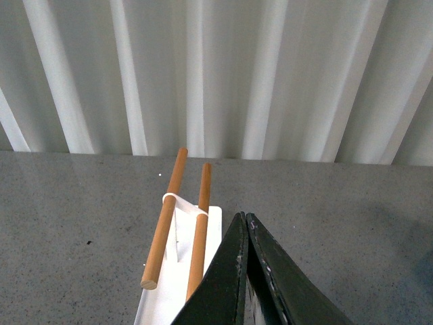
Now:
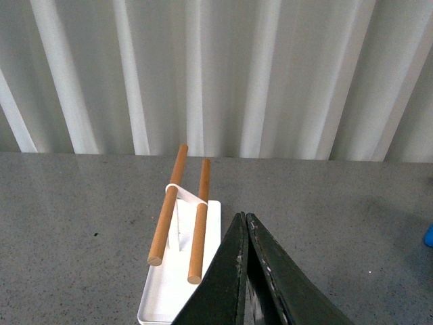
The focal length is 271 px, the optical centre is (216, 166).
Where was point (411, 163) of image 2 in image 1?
[420, 167]
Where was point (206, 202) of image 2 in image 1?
[207, 212]
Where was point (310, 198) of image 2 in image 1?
[316, 204]
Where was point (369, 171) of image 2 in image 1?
[377, 175]
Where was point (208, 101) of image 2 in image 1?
[210, 101]
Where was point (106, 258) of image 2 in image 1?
[99, 269]
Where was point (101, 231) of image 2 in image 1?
[95, 238]
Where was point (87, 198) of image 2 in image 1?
[81, 201]
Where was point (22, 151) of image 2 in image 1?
[14, 150]
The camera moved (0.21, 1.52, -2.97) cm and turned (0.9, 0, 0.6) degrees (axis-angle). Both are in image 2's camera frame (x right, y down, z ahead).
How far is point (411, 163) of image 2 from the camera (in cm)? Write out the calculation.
In image 1: (420, 167)
Lens distortion: small
Without the rotation = (420, 167) rotated by (-0.9, 0, -0.6) degrees = (420, 169)
Disparity in x = 420 - 411 = 9 px, too small to triangulate
Depth by eye ≈ 73.0 cm
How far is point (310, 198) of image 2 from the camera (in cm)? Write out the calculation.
In image 1: (316, 204)
Lens distortion: small
Without the rotation = (316, 204) rotated by (-0.9, 0, -0.6) degrees = (317, 207)
Disparity in y = 207 - 198 = 9 px, too small to triangulate
Depth by eye ≈ 57.6 cm
